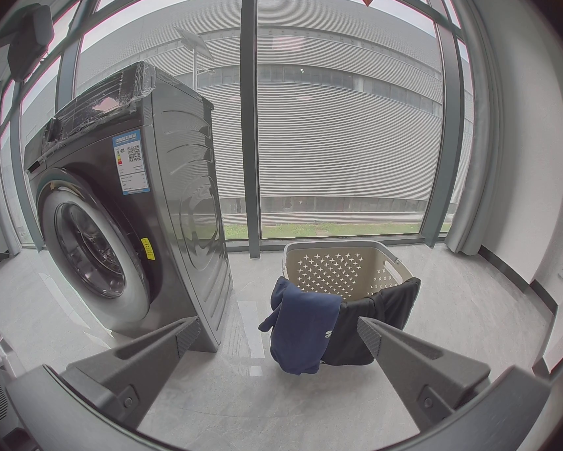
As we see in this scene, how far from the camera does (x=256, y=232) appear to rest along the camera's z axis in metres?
1.017

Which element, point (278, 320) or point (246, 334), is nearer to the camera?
point (278, 320)

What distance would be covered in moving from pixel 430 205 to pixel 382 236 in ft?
1.714

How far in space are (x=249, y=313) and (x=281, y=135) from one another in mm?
965

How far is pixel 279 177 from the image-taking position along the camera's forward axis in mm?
1050

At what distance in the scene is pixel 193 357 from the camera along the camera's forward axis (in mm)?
484

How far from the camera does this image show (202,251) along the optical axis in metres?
0.469

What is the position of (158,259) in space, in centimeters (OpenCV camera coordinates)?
(-26.5, 7.2, 31.3)

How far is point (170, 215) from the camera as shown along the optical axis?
0.310 m

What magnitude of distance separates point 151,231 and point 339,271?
0.625 meters

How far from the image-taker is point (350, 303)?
1.245 feet

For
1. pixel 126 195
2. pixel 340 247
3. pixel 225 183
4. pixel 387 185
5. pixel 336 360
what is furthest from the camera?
pixel 387 185

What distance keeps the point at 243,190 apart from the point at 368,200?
87.6 cm

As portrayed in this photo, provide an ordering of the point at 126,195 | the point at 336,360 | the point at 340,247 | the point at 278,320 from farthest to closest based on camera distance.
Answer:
the point at 340,247, the point at 336,360, the point at 278,320, the point at 126,195

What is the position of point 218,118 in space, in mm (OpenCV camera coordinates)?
(-349, -604, 839)

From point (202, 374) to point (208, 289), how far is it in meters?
0.318

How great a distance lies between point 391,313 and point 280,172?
0.914 metres

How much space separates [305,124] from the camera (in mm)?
926

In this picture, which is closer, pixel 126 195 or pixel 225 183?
pixel 126 195

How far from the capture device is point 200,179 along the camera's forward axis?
18.14 inches

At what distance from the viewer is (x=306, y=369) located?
0.406 m

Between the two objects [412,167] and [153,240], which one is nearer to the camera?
[153,240]

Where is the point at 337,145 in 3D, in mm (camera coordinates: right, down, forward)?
(349, -499, 992)
